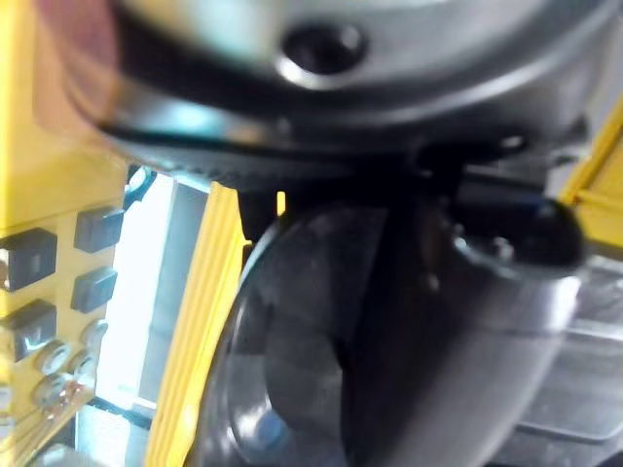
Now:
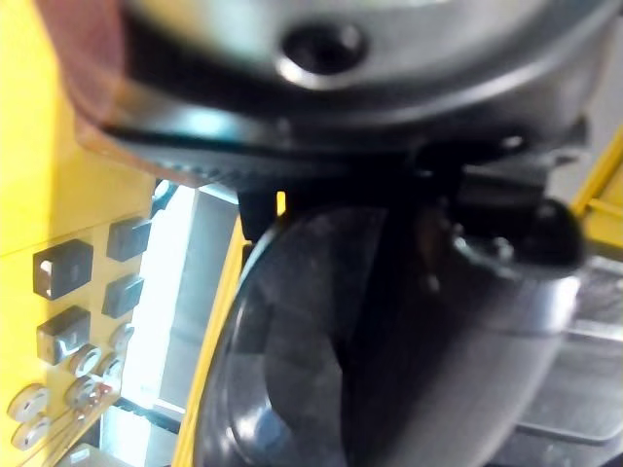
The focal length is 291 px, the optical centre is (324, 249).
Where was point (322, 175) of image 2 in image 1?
on the gripper
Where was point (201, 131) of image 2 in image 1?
moved
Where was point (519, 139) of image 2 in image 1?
on the gripper
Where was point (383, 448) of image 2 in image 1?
on the gripper
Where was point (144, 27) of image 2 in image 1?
on the gripper
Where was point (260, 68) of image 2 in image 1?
moved
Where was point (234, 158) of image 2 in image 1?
on the gripper
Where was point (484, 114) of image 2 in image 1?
on the gripper
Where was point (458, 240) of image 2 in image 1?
on the gripper
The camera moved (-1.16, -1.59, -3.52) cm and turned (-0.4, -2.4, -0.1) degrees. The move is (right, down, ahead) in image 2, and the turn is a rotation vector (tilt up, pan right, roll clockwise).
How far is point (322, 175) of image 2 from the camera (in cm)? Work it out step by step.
Same point in image 1: it moves with the camera, so can't triangulate
Depth by eye ~ 6.3 cm
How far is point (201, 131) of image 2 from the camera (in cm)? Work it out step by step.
Same point in image 1: it moved, so can't triangulate
Depth by eye ~ 5.3 cm
